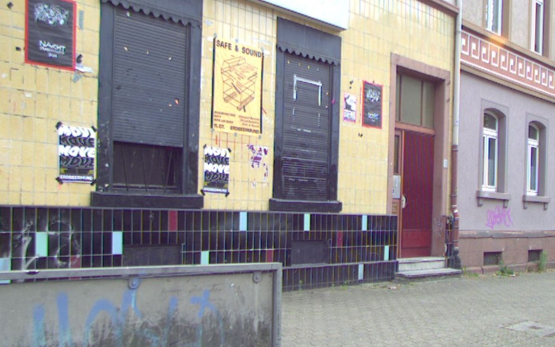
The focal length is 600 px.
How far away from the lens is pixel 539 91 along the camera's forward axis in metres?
14.5

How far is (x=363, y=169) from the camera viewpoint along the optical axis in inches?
395

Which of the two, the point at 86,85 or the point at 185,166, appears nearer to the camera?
the point at 86,85

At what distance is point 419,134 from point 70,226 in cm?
714

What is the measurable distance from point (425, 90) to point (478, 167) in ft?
6.71

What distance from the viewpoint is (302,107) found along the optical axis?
912cm

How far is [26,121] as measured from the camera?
6.31 metres

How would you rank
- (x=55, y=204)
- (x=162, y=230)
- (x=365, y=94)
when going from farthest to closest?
1. (x=365, y=94)
2. (x=162, y=230)
3. (x=55, y=204)

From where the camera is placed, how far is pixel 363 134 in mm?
10055

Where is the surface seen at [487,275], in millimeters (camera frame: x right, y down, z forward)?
(4197, 1963, 11811)

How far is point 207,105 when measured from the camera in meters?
7.87

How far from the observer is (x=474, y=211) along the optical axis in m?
12.5

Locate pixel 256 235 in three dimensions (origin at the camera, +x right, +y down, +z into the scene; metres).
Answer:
(-0.30, 0.83, 8.27)

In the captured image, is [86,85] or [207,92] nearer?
[86,85]

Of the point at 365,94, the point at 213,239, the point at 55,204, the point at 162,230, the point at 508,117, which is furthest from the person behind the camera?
the point at 508,117

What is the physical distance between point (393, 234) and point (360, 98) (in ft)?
7.59

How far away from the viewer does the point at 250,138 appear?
8.36 m

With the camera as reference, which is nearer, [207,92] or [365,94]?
[207,92]

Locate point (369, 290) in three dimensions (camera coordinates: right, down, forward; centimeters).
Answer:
(142, 172, 910)

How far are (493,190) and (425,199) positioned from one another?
2.20m

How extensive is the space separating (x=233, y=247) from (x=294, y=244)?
125 cm

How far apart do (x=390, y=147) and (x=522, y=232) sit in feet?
12.9

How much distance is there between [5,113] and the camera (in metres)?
6.16
